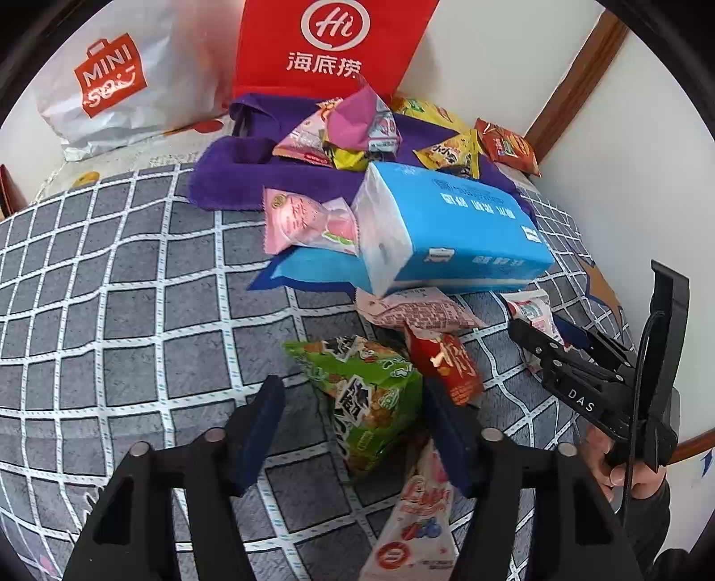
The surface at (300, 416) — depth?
129 mm
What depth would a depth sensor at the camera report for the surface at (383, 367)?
105 mm
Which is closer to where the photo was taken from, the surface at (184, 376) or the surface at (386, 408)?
The surface at (386, 408)
